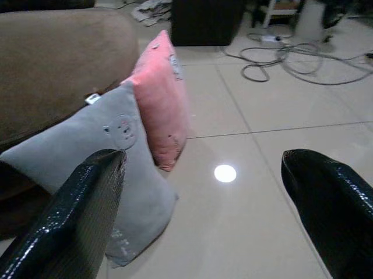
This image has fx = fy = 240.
Distance from camera: which is greater, the grey pillow at pixel column 143, row 193 or the pink pillow at pixel column 159, row 110? Answer: The pink pillow
What's the z-distance of the spot at pixel column 72, row 68 from the camera? Answer: About 51 centimeters
Is the spot at pixel column 160, row 140 more distant from the camera than 30 centimeters? Reply YES or NO. Answer: YES
Is the spot at pixel column 175, row 160 or is the spot at pixel column 214, row 224 the farther one from the camera? Answer: The spot at pixel column 175, row 160
